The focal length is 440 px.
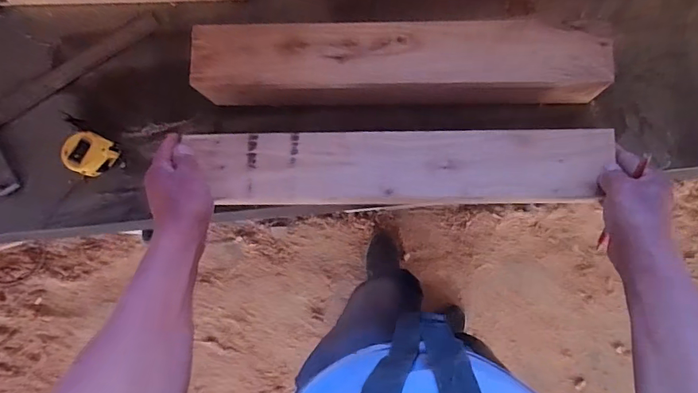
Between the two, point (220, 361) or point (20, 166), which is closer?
point (20, 166)

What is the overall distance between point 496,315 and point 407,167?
0.96 metres

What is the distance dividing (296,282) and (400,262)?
13.20 inches

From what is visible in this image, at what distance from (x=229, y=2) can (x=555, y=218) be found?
1.08 meters

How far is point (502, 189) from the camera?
0.48m

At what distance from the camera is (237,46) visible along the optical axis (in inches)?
21.14

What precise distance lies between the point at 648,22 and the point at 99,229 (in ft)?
2.54

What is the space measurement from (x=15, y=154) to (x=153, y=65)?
240 mm

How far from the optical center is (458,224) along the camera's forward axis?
133.4 centimetres

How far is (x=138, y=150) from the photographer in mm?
641

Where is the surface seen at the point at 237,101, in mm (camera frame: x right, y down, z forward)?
(-140, -122, 575)

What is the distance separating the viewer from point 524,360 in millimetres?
1254

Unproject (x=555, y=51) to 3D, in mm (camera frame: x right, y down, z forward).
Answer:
(237, -165, 476)

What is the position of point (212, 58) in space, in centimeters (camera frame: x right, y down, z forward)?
(-16.3, -16.8, 54.7)

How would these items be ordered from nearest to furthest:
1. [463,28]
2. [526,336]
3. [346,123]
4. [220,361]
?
[463,28] < [346,123] < [526,336] < [220,361]

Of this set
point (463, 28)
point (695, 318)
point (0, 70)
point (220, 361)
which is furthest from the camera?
point (220, 361)

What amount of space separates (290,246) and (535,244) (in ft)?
2.52

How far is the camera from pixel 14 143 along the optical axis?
0.68 metres

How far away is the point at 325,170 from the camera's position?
513 millimetres

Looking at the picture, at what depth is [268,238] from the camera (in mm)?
1415

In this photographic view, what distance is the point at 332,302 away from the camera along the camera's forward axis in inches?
53.96

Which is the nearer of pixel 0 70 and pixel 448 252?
pixel 0 70

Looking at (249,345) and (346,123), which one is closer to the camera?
(346,123)
